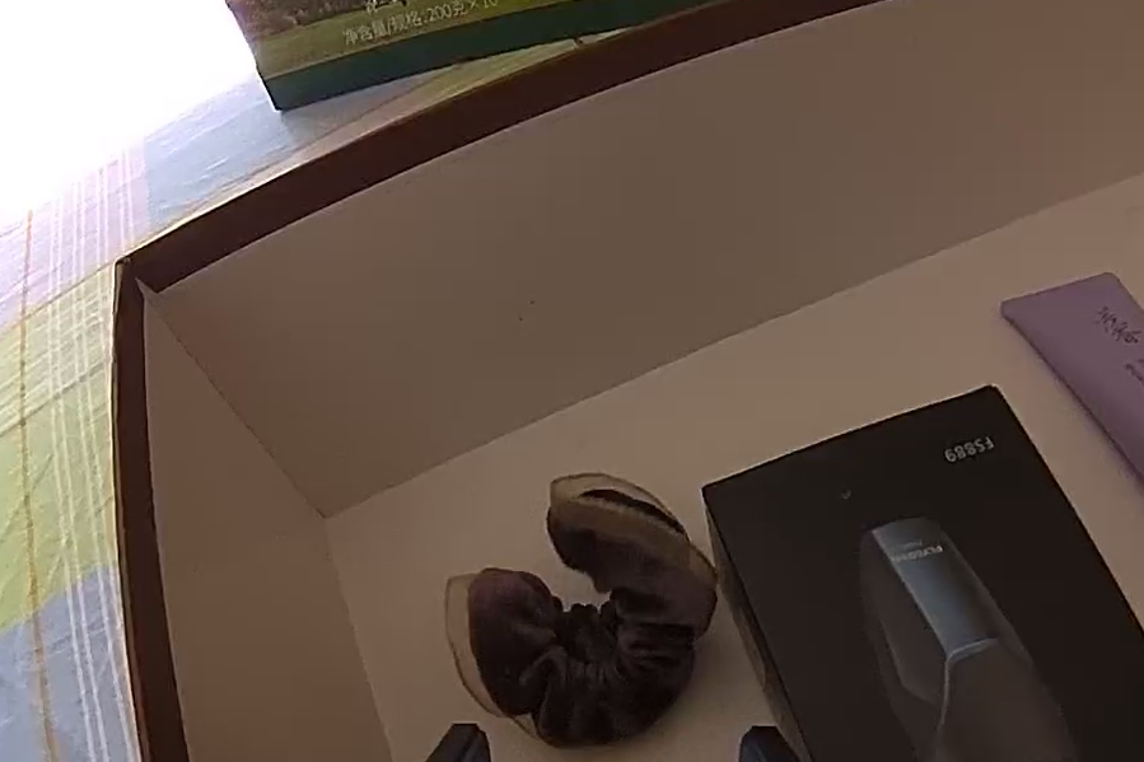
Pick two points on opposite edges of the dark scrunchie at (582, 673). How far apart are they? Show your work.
Physical size ≈ 6.0 cm
Opposite edges: (491, 711), (683, 526)
Size in pixels = √((683 - 491)² + (711 - 526)²) = 267 px
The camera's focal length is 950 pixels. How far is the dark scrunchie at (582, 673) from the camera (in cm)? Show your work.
Distance = focal length · physical size / size in pixels = 950 · 6.0 / 267 = 21.3 cm
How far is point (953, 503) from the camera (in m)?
0.20
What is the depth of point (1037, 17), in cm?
22.3
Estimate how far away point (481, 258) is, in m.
0.23
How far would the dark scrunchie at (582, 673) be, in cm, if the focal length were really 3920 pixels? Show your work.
Distance = focal length · physical size / size in pixels = 3920 · 6.0 / 267 = 88.1 cm
